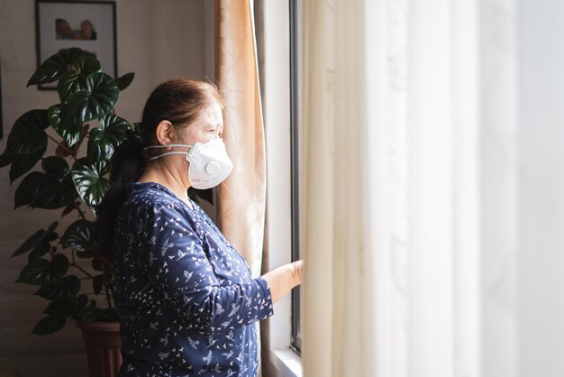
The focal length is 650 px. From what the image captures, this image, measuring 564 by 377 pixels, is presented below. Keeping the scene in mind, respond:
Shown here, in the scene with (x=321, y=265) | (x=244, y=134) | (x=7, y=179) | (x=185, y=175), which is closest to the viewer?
(x=321, y=265)

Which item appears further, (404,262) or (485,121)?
(404,262)

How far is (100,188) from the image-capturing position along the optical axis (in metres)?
2.39

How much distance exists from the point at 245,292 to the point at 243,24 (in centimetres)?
105

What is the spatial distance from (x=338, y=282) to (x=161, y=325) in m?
0.48

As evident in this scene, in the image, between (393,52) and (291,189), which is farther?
(291,189)

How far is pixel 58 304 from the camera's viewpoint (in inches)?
110

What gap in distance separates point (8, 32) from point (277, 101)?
178cm

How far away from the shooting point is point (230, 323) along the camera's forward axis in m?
1.34

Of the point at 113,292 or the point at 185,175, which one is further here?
the point at 113,292

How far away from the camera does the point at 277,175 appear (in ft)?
7.61

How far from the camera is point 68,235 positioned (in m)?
2.64

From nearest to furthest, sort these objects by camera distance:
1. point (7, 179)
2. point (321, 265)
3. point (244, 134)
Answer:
point (321, 265) < point (244, 134) < point (7, 179)

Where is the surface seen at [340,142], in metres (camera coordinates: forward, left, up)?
(1.08, -0.10, 0.08)

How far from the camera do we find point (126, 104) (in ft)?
11.3

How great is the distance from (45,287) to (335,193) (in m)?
2.05

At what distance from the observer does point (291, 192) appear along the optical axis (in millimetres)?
2355

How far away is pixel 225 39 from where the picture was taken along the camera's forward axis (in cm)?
209

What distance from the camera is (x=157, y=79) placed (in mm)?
3482

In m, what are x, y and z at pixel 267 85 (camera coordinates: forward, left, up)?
(2.27, 0.05, 0.36)

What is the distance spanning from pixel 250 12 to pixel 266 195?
63 cm

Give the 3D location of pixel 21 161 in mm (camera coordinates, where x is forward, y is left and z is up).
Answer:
(2629, 1048, 107)

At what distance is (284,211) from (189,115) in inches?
33.7
